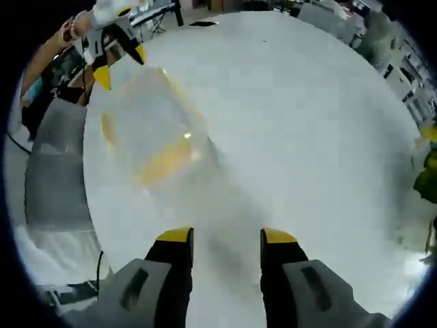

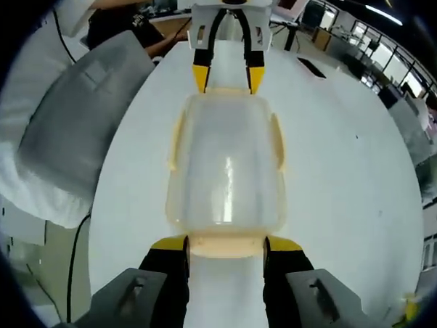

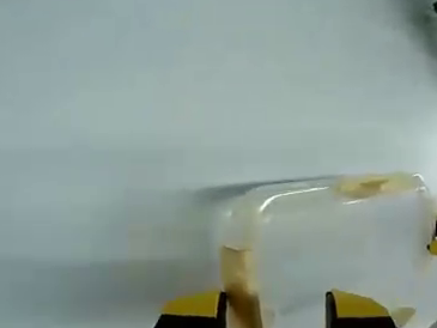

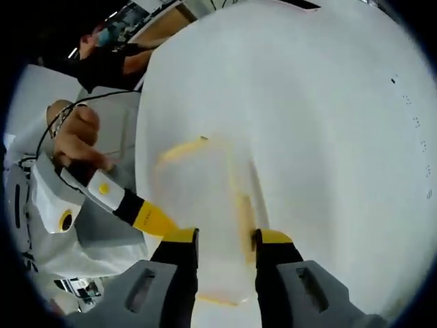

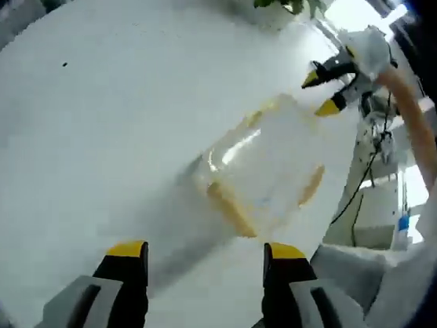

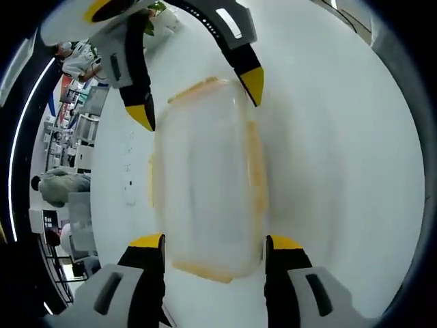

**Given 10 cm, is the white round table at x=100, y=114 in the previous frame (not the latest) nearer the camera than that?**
nope

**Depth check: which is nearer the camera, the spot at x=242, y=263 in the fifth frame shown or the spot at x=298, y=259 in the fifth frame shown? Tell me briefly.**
The spot at x=298, y=259 in the fifth frame shown is closest.

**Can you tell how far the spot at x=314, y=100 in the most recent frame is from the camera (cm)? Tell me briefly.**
That's 13.1 cm.

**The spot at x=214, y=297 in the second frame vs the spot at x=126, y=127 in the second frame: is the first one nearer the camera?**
yep

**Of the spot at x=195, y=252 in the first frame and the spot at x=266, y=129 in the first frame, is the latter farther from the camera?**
yep

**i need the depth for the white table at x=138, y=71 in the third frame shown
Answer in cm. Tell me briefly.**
It's 17.4 cm away.

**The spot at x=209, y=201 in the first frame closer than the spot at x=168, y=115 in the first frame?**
yep

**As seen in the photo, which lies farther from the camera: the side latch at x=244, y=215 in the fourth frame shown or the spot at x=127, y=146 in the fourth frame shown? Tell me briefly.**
the spot at x=127, y=146 in the fourth frame shown

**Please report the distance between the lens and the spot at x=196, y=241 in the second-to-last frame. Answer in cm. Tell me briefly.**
Around 18.6 cm.

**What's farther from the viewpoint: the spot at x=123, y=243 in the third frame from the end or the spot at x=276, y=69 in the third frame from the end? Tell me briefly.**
It would be the spot at x=123, y=243 in the third frame from the end.

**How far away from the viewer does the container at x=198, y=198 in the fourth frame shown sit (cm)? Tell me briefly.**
Close to 21.6 cm.

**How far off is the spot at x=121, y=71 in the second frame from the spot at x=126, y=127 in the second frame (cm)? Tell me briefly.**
I get 17.9 cm.

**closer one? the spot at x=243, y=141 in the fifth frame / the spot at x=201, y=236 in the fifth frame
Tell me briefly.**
The spot at x=201, y=236 in the fifth frame sits closer.

